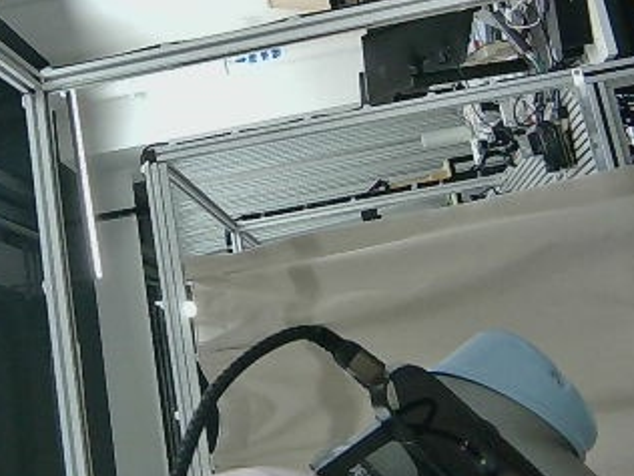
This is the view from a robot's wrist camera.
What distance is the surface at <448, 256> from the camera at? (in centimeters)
191.2 cm.
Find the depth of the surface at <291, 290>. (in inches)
76.4 in.
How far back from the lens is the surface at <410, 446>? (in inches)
14.6 in.
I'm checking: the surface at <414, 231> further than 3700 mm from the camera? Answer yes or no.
No.
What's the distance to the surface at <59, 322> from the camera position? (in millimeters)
1346 mm.
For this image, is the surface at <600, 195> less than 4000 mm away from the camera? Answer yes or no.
Yes.
